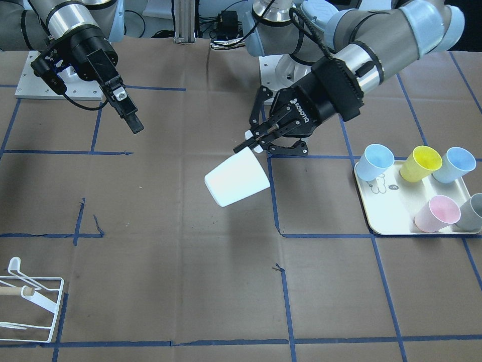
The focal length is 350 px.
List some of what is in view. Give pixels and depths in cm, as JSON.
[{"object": "white wire cup rack", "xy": [34, 317], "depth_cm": 74.5}, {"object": "pink ikea cup", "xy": [441, 211], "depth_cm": 87.4}, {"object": "grey ikea cup", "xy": [481, 210], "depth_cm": 88.1}]
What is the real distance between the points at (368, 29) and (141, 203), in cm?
62.3
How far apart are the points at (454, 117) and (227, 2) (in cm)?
178.6
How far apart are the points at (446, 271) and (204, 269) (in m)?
0.585
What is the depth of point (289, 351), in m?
0.739
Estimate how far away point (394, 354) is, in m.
0.744
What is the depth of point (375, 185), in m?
0.947
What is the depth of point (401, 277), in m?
0.830
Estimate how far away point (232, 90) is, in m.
1.097
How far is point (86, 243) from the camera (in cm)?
83.3
